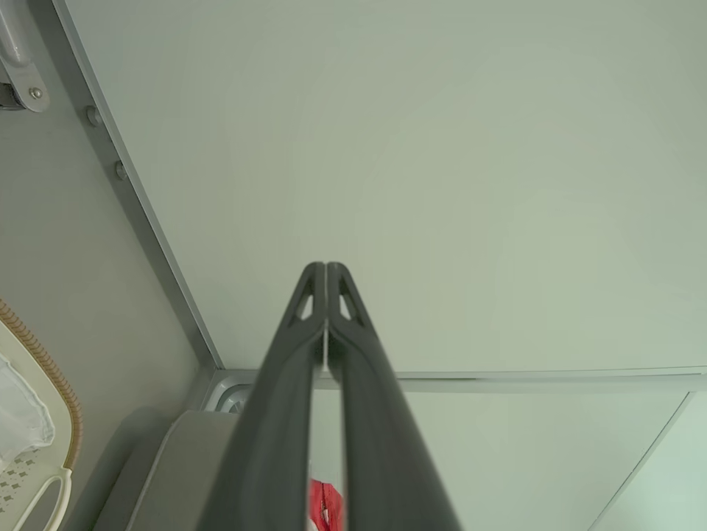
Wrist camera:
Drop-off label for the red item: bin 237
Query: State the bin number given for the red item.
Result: Bin 237
Query: Which sits further from the lens, pixel (390, 151) or pixel (597, 493)?
Result: pixel (597, 493)
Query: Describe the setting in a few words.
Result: Plain, pale-panelled interior
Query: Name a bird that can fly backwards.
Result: Hummingbird
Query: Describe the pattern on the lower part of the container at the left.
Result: Small diamond-shaped holes
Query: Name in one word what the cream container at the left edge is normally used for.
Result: Storage
Query: Tell me the distance from the viewpoint to the basket at (57, 399). In cm, please. Just the number.
Result: 37.4
Query: The spot at (174, 471) and pixel (673, 429): which of them is farther from the lens?
Result: pixel (673, 429)
